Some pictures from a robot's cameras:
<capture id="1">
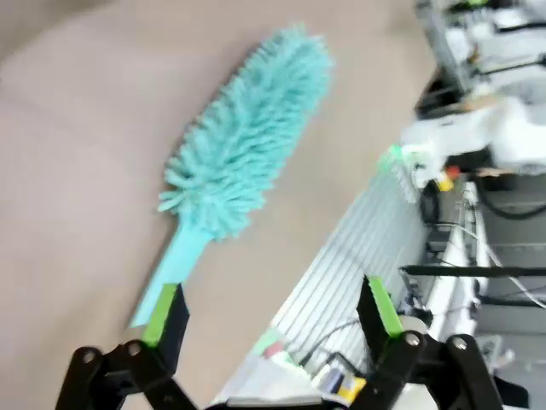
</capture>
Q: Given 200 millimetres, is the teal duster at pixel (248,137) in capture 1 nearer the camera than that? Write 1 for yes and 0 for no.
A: 0
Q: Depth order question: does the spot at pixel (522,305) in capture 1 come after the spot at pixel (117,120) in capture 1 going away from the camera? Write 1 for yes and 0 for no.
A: 1
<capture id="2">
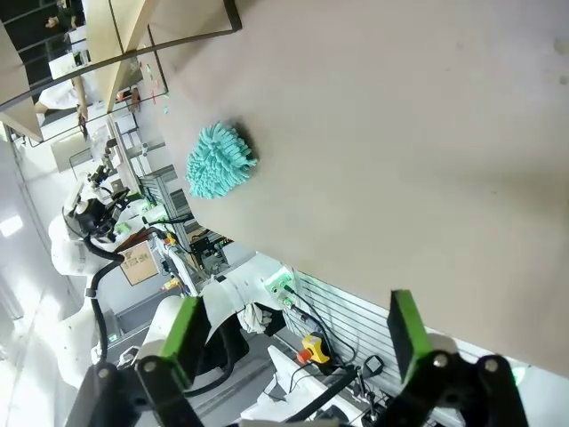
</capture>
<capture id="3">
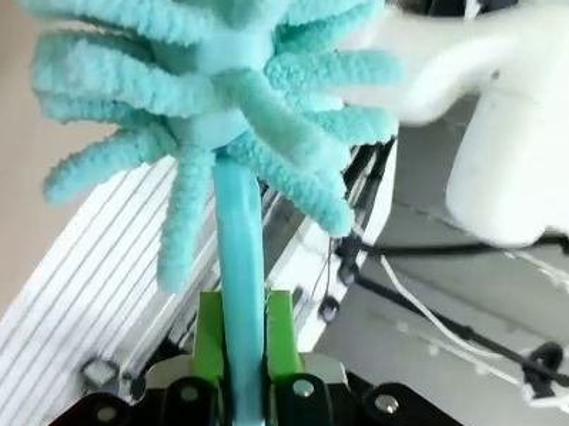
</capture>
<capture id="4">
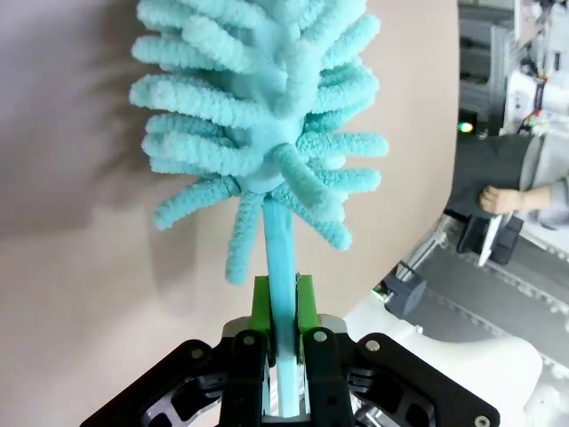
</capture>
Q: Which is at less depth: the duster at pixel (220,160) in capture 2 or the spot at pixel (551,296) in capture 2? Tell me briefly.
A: The spot at pixel (551,296) in capture 2, by the look of it.
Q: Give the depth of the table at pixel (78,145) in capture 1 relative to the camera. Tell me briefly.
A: I'd estimate 238 millimetres.
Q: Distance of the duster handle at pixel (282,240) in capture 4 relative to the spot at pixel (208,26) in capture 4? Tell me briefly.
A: Close to 74 millimetres.
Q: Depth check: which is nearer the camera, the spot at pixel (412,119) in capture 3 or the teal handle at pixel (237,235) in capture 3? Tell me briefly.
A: The teal handle at pixel (237,235) in capture 3, I think.
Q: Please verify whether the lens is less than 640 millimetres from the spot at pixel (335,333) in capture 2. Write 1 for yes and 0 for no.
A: 0
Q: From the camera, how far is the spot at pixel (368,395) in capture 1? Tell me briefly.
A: It's 72 millimetres away.
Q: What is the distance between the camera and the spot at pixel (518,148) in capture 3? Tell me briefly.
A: The spot at pixel (518,148) in capture 3 sits about 432 millimetres away.
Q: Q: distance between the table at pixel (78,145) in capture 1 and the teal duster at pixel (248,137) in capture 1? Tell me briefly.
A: I'd say 167 millimetres.
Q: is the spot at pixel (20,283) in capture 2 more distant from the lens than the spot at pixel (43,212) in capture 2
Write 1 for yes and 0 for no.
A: 0
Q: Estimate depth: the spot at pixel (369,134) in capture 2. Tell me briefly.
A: Roughly 300 millimetres from the viewpoint.
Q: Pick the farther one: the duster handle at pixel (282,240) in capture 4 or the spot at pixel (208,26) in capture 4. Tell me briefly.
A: I'd go with the duster handle at pixel (282,240) in capture 4.
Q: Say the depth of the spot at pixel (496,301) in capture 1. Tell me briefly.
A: It's about 1154 millimetres away.
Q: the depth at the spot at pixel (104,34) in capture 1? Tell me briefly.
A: Estimated at 246 millimetres.
